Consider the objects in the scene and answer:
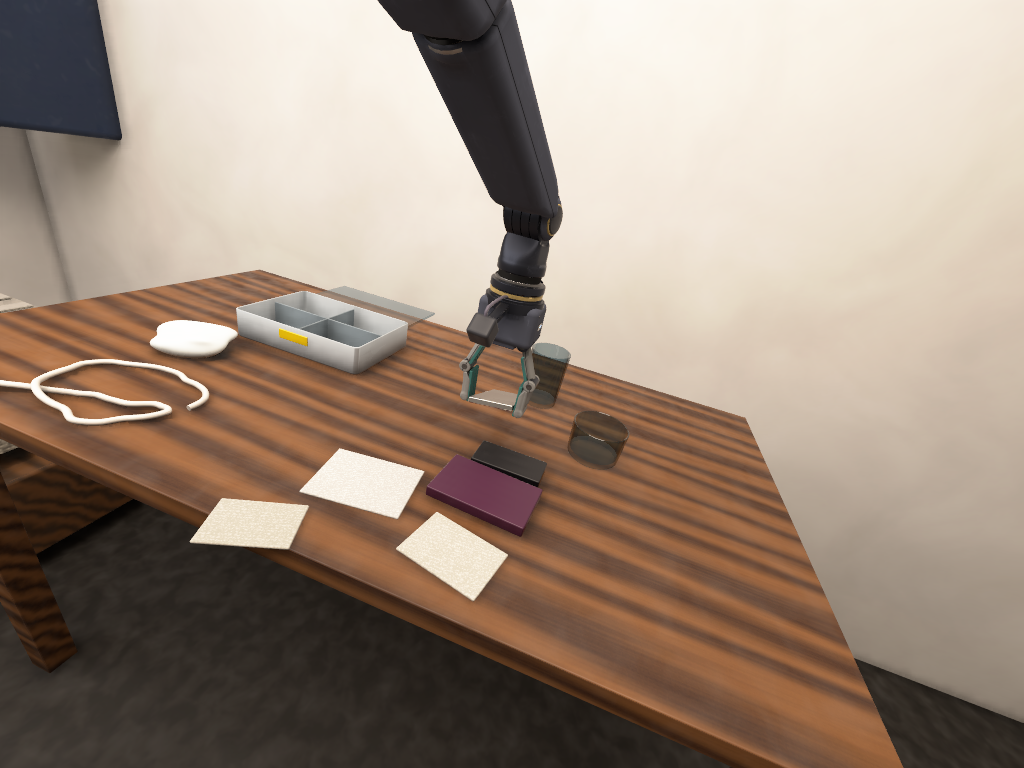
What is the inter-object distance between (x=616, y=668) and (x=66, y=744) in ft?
3.635

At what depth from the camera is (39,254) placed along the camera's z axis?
159.1 cm

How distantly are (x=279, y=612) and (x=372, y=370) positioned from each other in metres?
0.766

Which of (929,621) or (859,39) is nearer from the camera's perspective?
(859,39)

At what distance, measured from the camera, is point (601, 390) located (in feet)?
2.975

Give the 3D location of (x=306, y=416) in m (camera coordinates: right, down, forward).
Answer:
(-0.302, 0.048, 0.616)

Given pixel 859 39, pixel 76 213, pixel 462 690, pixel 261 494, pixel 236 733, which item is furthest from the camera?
pixel 76 213

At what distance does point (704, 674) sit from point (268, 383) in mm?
691

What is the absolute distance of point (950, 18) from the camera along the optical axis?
751 millimetres

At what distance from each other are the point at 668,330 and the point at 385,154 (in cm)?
89.0

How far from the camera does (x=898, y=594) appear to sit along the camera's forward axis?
3.894 feet

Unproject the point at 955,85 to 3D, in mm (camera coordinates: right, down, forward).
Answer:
(824, -555, 780)

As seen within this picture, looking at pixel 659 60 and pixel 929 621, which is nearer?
pixel 659 60

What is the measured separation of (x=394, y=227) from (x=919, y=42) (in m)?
1.183

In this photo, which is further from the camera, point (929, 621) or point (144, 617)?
point (929, 621)

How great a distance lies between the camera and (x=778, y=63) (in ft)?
2.752

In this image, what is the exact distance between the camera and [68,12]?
115.6cm

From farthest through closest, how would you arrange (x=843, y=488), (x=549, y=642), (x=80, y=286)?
(x=80, y=286) → (x=843, y=488) → (x=549, y=642)

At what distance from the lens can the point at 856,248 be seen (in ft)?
3.004

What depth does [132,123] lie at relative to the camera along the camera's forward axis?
52.11 inches

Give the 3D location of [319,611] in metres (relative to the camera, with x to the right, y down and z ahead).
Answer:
(-0.507, 0.599, 1.107)

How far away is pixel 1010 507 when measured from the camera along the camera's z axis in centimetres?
102.1

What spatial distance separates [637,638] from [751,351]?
2.853 ft
